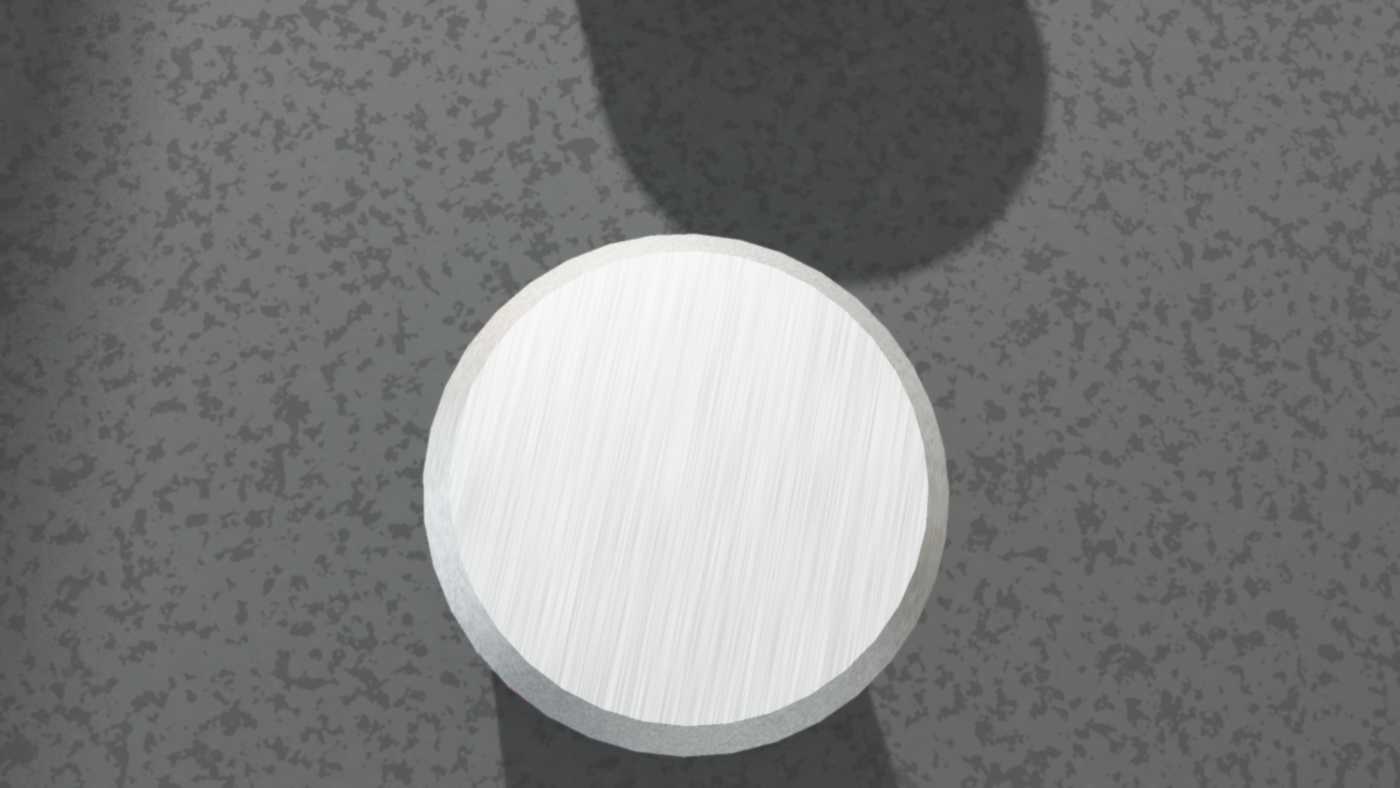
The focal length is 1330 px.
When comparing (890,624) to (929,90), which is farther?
(929,90)

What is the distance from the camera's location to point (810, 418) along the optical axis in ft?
0.61

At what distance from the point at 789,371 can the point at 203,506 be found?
156 millimetres

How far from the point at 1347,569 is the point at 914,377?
0.17m

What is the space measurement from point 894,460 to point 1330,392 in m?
0.17

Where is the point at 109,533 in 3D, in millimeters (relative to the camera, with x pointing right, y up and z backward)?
(-125, -29, -282)

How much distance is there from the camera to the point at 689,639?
7.02 inches

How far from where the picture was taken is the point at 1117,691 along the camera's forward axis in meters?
0.29

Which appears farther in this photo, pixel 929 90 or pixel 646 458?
pixel 929 90

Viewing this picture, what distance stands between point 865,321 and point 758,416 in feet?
0.07

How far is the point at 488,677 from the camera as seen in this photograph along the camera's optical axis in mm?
282

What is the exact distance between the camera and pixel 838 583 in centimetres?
18.2

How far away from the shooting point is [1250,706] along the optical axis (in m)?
0.29

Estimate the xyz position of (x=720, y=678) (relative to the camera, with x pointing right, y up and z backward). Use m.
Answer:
(0.003, -0.038, -0.178)

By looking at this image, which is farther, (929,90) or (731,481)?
(929,90)

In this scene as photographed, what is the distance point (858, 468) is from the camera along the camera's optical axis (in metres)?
0.19

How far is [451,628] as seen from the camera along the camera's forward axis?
0.930 feet
